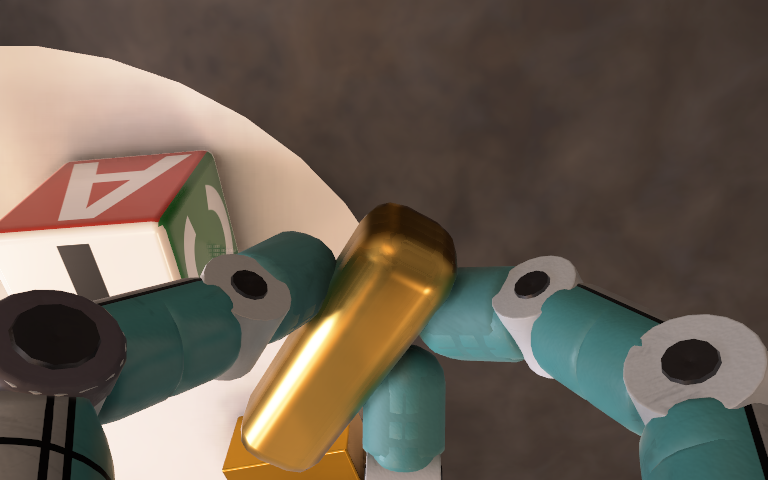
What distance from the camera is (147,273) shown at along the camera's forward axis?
0.293 metres

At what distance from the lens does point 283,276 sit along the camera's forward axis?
0.312 feet

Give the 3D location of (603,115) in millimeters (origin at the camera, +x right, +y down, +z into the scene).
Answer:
(120, -68, 341)

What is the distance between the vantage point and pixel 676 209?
369mm

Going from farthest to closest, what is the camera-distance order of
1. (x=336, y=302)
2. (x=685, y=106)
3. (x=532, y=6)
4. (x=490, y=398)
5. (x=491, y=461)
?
(x=491, y=461) > (x=490, y=398) > (x=685, y=106) > (x=532, y=6) > (x=336, y=302)

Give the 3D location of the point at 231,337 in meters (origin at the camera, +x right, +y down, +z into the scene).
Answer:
(-0.021, 0.013, 0.084)

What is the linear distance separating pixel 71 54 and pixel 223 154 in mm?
93

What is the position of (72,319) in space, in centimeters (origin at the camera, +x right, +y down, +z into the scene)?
(-3.4, 0.9, 6.9)

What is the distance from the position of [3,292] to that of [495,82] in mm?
345

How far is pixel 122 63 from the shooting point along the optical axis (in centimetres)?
33.3

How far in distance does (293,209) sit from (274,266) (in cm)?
28.4

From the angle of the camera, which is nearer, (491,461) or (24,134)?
(24,134)

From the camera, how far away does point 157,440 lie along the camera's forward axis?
48.3 centimetres

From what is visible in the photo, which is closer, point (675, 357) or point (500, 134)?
point (675, 357)

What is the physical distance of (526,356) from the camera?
0.096 m

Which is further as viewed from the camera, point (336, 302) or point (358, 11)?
point (358, 11)

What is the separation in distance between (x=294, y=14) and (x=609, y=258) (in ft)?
0.773

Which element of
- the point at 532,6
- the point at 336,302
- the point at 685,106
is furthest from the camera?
the point at 685,106

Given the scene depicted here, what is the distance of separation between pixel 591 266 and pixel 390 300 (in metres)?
0.320

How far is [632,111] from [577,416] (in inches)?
9.15

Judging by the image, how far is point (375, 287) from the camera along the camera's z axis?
0.097 meters

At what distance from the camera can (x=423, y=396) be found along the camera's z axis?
111 millimetres

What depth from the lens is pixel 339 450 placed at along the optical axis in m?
0.411
